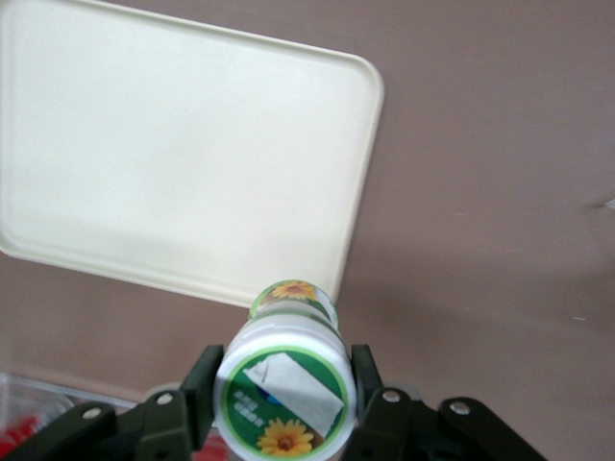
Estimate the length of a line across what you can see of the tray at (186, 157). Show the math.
Real span ≈ 27.4 cm
Edge pixels: (142, 283), (197, 23)
Apparent span = √((197 − 142)² + (283 − 23)²) = 266 px
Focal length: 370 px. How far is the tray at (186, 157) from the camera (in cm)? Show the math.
Distance = focal length × real span / apparent span = 370 × 27.4 / 266 = 38.1 cm
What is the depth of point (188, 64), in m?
0.358
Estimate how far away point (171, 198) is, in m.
0.386
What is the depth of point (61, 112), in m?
0.372
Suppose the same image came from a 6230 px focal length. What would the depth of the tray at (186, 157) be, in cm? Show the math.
Distance = focal length × real span / apparent span = 6230 × 27.4 / 266 = 641.7 cm
